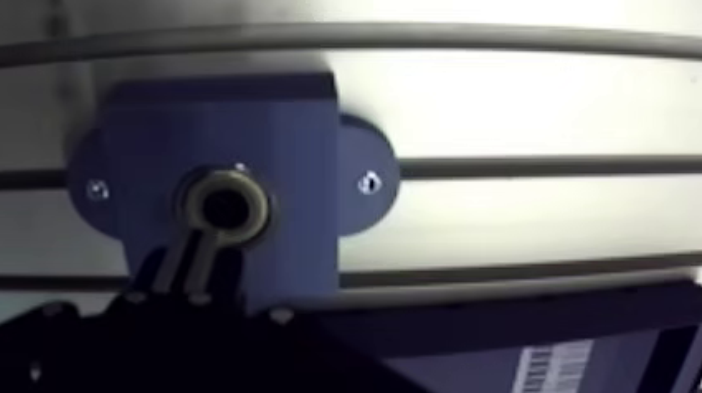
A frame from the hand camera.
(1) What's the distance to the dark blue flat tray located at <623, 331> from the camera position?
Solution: 0.241 metres
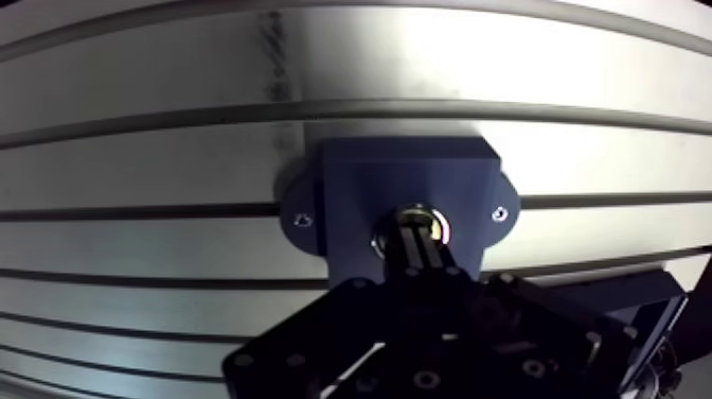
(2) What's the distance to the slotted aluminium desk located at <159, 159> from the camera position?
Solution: 0.184 metres
